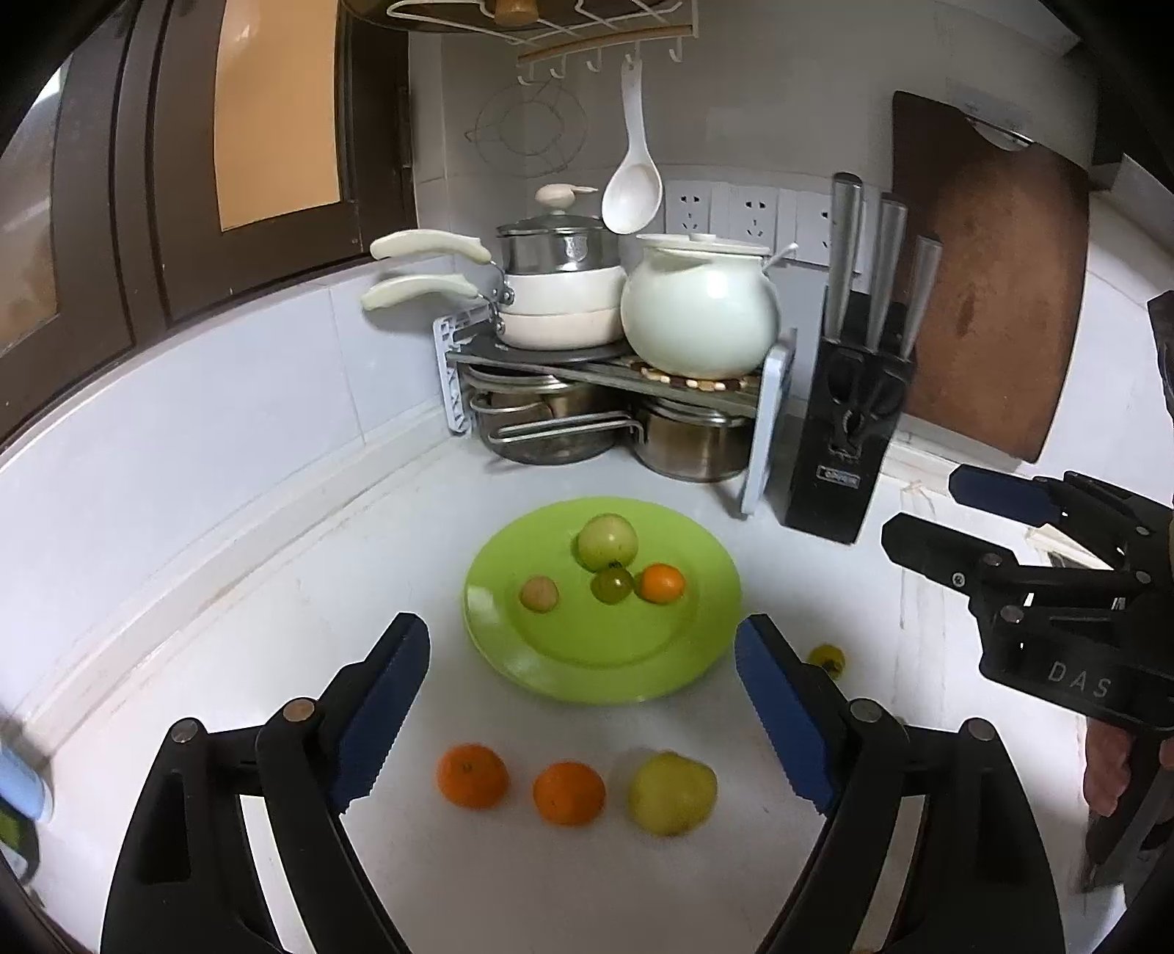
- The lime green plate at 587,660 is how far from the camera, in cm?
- roughly 30.8 cm
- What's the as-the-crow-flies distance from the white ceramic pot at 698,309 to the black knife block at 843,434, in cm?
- roughly 17.0 cm
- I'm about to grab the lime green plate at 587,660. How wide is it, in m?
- roughly 0.219 m
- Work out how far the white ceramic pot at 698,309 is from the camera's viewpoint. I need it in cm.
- roughly 34.6 cm
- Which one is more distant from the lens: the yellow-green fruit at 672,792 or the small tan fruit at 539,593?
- the small tan fruit
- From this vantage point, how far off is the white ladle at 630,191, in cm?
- roughly 40.3 cm
